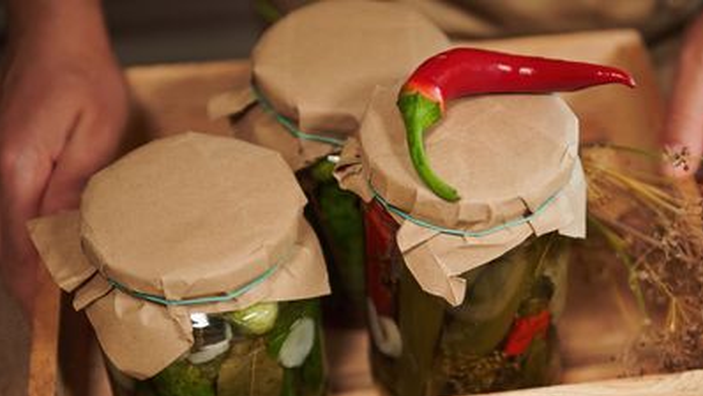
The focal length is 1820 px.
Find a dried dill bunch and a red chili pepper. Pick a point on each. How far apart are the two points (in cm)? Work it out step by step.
Dried dill bunch: pixel (700, 250), depth ≈ 84.5 cm
Red chili pepper: pixel (483, 80), depth ≈ 80.5 cm
Offset in the image plane ≈ 12.6 cm
Depth offset = 84.5 - 80.5 = 4.0 cm
Total distance = sqrt(offset in the image plane^2 + depth offset^2) = sqrt(12.6^2 + 4.0^2) = 13.2 cm
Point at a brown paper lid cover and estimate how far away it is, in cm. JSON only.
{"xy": [474, 158], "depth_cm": 78.4}
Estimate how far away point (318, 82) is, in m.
0.85
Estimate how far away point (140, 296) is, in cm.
77.5
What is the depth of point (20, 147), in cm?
90.5
